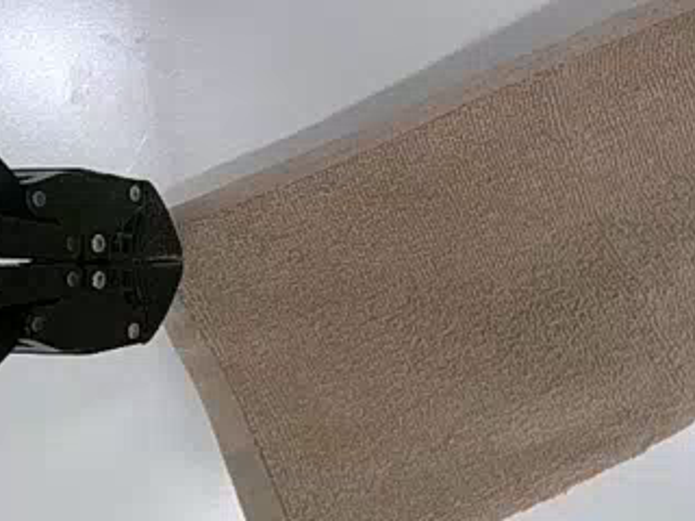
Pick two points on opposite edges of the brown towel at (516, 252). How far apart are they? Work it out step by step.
Real size ~ 19.3 cm
Opposite edges: (449, 94), (608, 466)
Size in the image = sqrt((608 - 449)**2 + (466 - 94)**2) = 405 px
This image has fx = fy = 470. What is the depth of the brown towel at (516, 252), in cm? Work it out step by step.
Distance from the camera = focal length * real size / size in the image = 470 * 19.3 / 405 = 22.4 cm
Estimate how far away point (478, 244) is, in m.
0.222
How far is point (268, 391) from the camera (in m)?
0.220
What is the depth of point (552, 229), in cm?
22.1
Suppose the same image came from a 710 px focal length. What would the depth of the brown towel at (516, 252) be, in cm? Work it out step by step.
Distance from the camera = focal length * real size / size in the image = 710 * 19.3 / 405 = 33.8 cm
